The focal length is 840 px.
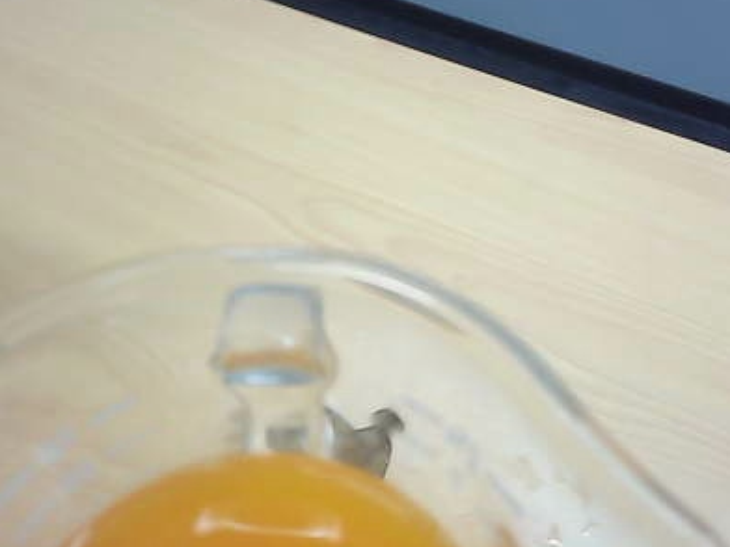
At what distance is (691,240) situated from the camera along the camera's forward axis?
51.4 cm

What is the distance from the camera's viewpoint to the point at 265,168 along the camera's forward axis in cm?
57.0

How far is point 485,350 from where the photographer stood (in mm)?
461

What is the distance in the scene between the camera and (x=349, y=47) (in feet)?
2.200

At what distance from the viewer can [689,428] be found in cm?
42.3

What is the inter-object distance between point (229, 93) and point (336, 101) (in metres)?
0.080

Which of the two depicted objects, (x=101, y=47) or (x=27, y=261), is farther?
(x=101, y=47)

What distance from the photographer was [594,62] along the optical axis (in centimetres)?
181.9

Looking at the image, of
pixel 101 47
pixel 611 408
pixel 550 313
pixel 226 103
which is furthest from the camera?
pixel 101 47

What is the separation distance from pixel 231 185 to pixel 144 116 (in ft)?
0.347

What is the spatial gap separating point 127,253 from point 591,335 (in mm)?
277

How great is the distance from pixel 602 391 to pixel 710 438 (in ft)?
0.181

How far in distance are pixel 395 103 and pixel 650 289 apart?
0.234 metres

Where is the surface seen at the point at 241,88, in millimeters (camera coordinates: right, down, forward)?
(-93, -139, 635)

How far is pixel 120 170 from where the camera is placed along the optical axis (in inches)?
22.51

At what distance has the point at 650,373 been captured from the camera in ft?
1.466

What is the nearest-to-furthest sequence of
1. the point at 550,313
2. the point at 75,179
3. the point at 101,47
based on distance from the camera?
the point at 550,313
the point at 75,179
the point at 101,47

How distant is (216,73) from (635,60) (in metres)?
1.341

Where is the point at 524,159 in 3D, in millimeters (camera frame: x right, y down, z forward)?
(107, -77, 572)

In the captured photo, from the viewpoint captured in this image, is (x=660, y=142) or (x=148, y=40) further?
(x=148, y=40)

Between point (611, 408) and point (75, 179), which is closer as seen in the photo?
point (611, 408)

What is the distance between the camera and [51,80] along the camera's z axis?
647 mm

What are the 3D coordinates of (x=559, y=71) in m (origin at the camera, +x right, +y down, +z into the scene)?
(0.429, -0.446, 1.876)
